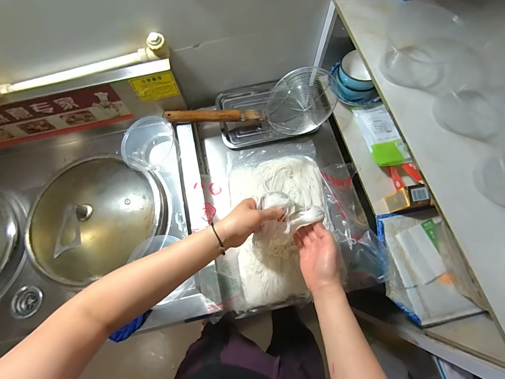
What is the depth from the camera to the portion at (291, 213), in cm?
43.7
